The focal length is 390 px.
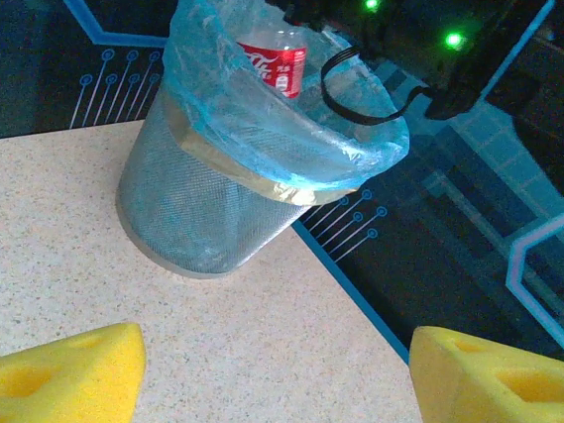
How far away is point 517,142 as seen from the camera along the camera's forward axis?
20.10 inches

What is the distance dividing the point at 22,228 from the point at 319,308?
416 mm

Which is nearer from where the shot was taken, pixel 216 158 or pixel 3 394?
pixel 3 394

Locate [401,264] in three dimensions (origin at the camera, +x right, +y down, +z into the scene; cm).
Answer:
(19.9, 8.7, 64.8)

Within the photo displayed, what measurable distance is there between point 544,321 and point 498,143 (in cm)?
26.4

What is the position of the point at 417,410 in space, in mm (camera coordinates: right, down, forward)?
(208, 305, 598)

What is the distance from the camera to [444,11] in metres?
0.202

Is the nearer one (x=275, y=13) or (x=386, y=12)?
(x=386, y=12)

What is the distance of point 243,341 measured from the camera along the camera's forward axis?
1.602 ft

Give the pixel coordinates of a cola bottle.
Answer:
[276, 61]

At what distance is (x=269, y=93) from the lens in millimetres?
297

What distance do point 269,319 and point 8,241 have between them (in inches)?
12.78

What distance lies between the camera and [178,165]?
38.5cm

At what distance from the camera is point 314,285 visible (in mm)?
632

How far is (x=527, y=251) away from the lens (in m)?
0.542

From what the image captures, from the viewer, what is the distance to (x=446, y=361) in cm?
7.6

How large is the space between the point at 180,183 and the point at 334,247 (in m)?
0.383

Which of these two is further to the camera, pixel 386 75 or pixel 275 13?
pixel 386 75
